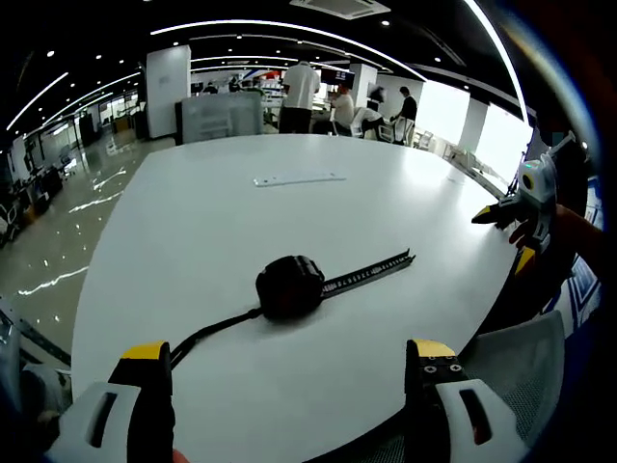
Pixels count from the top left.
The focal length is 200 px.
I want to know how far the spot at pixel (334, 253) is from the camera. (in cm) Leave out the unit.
37.0
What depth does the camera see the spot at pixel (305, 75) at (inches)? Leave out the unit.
80.1
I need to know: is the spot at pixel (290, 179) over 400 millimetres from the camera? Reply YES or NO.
YES
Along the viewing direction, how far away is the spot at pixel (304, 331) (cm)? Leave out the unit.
25.7
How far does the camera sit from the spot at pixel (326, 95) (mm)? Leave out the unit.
3312
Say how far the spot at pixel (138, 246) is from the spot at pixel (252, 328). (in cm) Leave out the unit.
29.3
